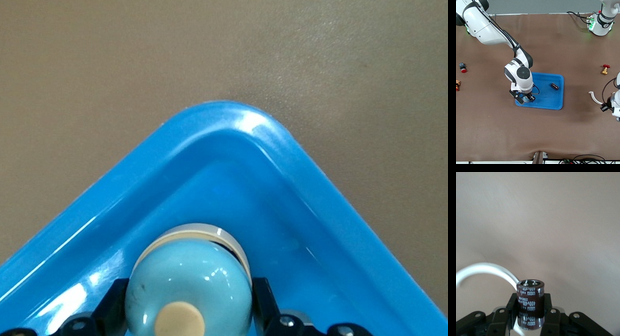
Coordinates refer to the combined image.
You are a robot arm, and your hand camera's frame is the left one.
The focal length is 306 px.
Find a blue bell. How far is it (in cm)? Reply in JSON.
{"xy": [189, 296], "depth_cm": 12.2}
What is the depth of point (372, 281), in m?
0.129
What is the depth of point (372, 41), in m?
0.158
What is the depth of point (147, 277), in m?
0.128
